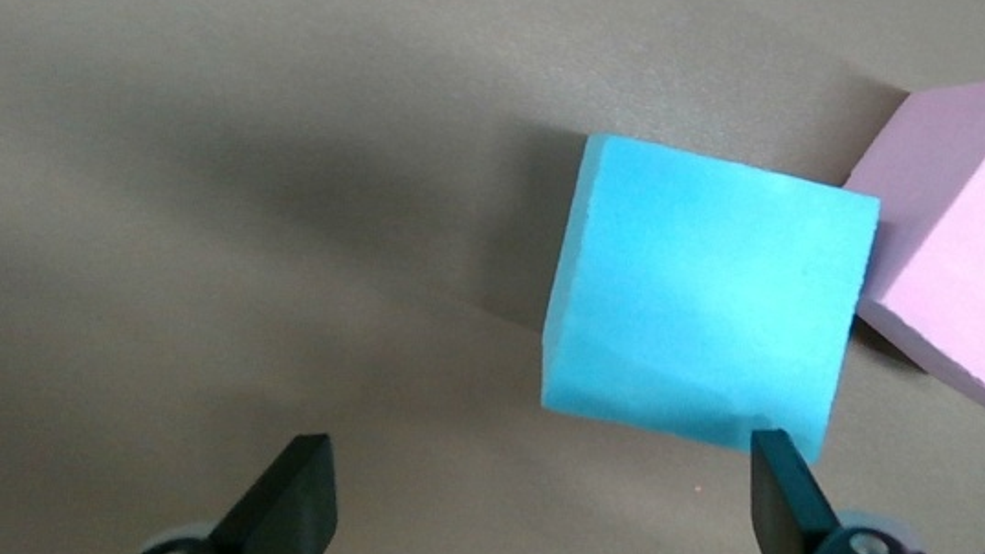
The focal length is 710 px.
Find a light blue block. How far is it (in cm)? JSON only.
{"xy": [710, 274], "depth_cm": 14.8}
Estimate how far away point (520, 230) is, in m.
0.200
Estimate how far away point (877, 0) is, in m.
0.205
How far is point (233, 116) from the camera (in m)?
0.193
